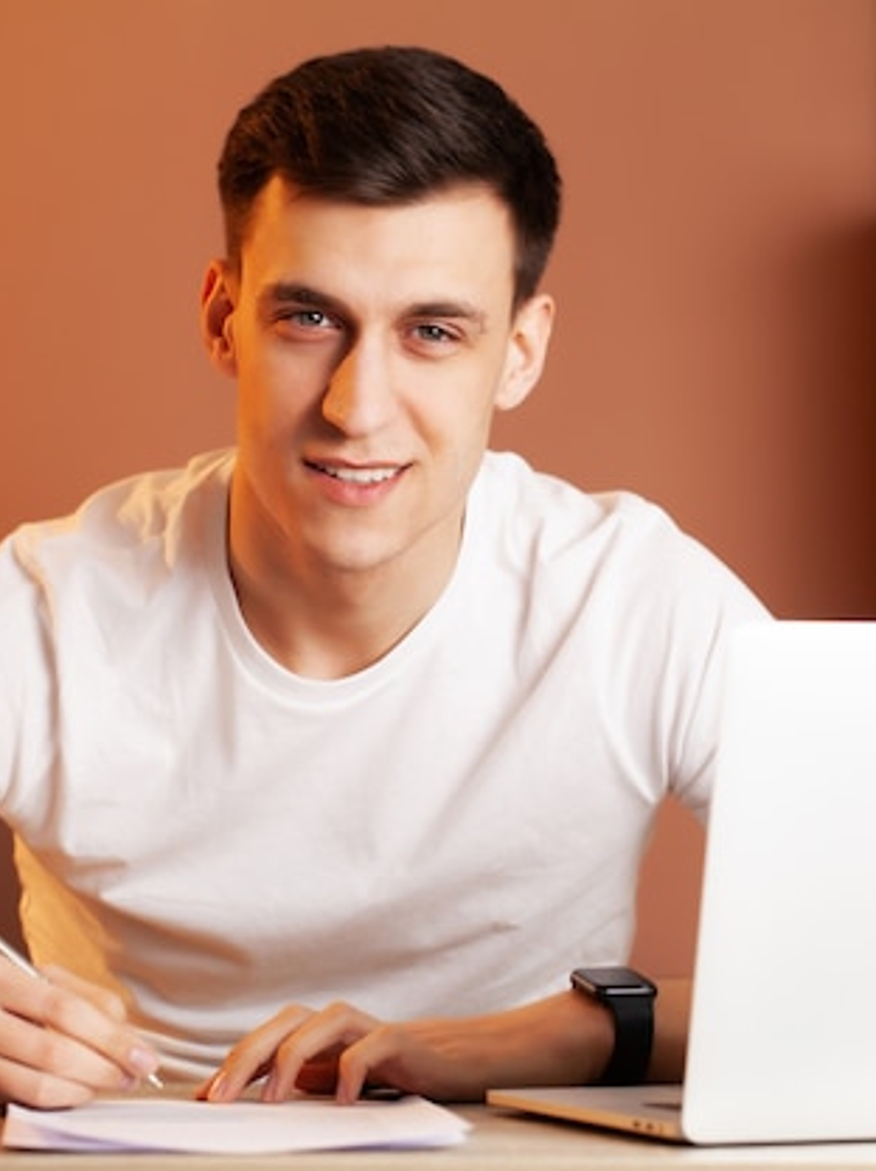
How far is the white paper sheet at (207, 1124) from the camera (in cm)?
117.3
